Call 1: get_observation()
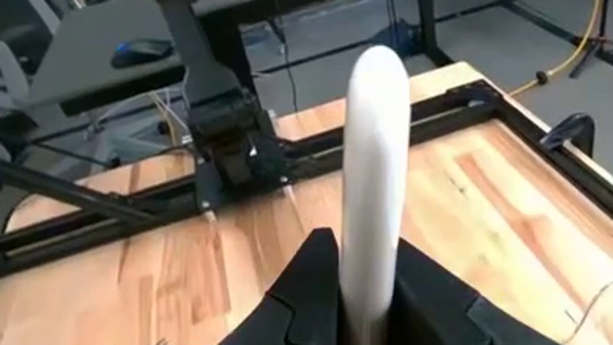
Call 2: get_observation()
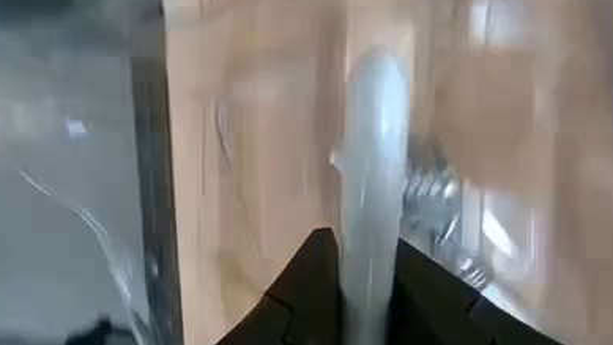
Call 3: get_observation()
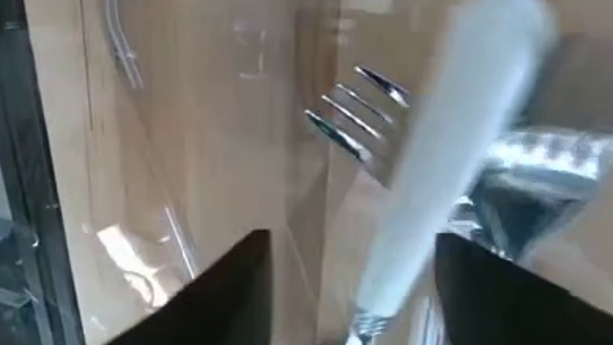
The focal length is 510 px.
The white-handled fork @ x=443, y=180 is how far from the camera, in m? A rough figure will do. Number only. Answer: 0.1
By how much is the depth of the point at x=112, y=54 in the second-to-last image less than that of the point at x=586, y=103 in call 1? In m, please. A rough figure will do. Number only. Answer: 1.9
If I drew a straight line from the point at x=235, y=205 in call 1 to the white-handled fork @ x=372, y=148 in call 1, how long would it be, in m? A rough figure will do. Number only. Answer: 0.6
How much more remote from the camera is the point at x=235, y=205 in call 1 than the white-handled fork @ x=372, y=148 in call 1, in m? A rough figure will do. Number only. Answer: 0.6
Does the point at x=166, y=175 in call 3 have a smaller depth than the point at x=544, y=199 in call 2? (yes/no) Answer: Yes.
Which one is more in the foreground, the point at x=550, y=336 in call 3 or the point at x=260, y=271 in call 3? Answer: point at x=550, y=336 in call 3
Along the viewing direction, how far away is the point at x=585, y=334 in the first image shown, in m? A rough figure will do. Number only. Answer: 0.4
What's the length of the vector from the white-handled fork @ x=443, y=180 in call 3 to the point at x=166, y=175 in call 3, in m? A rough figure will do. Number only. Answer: 0.1
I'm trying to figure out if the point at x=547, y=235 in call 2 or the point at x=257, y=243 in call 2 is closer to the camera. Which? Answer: point at x=547, y=235 in call 2
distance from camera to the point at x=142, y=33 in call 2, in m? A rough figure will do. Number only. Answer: 0.3
